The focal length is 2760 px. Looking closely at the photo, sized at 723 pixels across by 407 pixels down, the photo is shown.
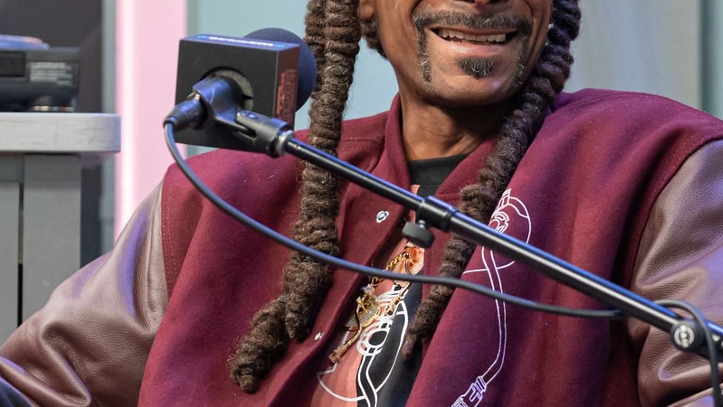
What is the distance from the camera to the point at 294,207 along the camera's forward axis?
3814 mm

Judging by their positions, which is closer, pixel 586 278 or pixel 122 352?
pixel 586 278

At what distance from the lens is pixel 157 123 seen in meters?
5.88

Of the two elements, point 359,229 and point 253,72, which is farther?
point 359,229

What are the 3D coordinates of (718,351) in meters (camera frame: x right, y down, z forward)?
(0.28, 0.12, 2.18)

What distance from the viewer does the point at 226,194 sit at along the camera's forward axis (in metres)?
3.79

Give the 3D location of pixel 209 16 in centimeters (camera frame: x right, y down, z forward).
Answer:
(-31, -38, 559)

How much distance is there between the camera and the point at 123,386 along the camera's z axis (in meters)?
3.69

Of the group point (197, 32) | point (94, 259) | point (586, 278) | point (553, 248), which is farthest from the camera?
point (197, 32)

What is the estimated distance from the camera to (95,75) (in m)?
7.96

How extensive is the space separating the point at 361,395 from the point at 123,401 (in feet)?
1.43

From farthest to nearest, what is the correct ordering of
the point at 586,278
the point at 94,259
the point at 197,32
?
the point at 197,32
the point at 94,259
the point at 586,278

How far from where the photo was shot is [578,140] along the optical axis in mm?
3456

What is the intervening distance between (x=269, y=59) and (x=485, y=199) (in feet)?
3.27

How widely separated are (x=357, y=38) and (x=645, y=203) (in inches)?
32.4

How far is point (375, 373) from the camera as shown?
3.41m

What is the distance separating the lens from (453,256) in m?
3.41

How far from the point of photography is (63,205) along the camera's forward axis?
417 cm

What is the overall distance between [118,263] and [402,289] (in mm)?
500

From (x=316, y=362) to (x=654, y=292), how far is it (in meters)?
0.54

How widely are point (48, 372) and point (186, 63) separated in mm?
1217

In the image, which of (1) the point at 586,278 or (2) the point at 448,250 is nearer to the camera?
(1) the point at 586,278

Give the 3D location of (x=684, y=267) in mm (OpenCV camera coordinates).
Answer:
(364, 72, 3111)
